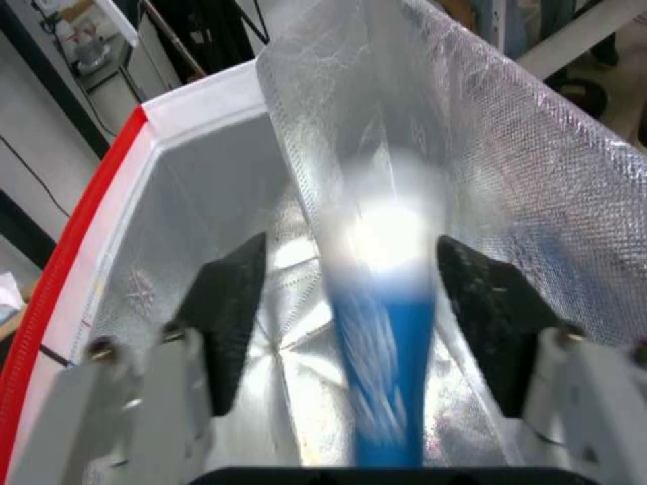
### distance from camera to the spot at pixel column 27, row 95, in centimeters? Number only.
93

### Which is farther out, the spot at pixel column 79, row 222 or the spot at pixel column 550, row 352?
spot at pixel column 79, row 222

### Could you figure out which of the spot at pixel column 180, row 41 and the spot at pixel column 495, row 331 is farther away?
spot at pixel column 180, row 41

